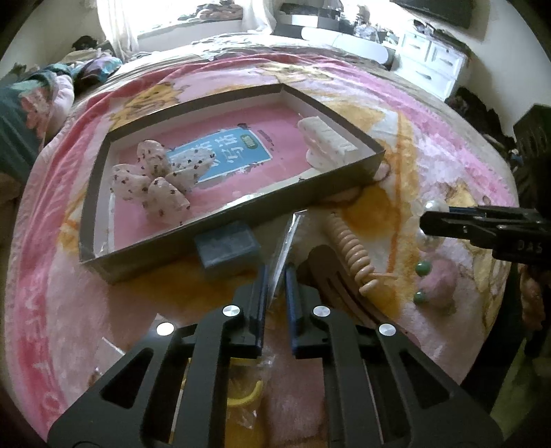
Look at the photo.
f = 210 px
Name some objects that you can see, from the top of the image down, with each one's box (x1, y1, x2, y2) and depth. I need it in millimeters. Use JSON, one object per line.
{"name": "shallow cardboard box", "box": [79, 84, 384, 283], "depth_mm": 168}
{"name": "blue-gray box", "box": [194, 221, 261, 277], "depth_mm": 139}

